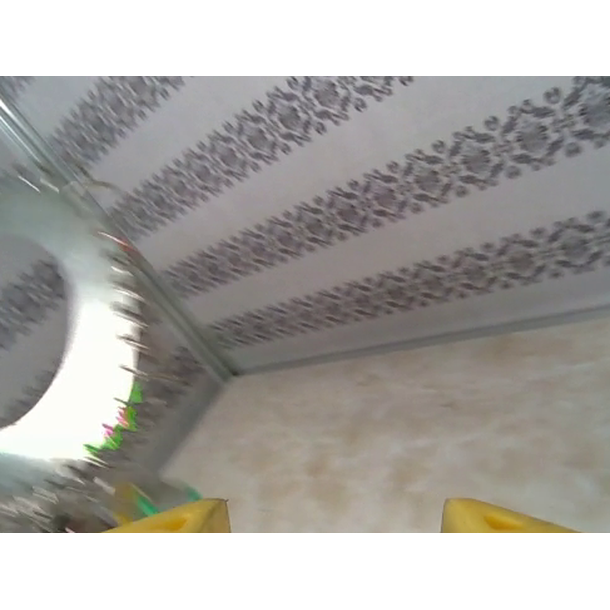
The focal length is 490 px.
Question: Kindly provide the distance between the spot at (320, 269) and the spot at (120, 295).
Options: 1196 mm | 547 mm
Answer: 547 mm

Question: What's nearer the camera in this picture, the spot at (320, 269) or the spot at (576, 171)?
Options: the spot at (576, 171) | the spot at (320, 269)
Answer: the spot at (576, 171)

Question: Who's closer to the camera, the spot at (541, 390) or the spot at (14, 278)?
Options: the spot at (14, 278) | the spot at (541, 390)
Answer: the spot at (541, 390)

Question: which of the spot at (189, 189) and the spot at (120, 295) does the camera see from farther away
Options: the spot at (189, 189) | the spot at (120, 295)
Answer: the spot at (189, 189)

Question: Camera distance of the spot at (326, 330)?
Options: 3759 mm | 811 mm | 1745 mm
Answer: 811 mm

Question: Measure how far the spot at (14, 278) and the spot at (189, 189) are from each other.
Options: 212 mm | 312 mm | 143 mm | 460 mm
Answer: 312 mm

